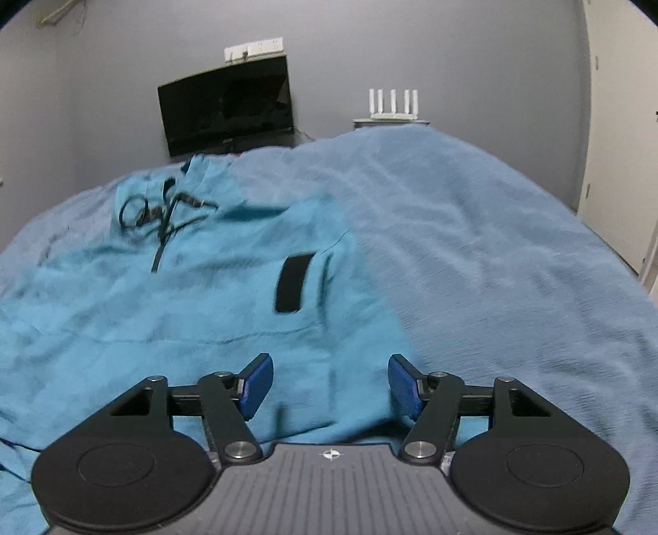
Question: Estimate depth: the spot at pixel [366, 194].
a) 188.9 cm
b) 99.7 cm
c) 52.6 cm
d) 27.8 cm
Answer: c

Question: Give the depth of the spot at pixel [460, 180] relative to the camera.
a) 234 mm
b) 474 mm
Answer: b

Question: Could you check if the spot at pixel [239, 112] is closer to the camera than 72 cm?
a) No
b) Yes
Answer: a

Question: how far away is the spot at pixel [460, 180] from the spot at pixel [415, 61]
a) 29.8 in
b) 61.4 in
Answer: b

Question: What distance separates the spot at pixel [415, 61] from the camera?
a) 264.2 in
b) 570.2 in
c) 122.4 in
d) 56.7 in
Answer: d

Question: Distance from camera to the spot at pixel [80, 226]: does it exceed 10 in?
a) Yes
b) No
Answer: a

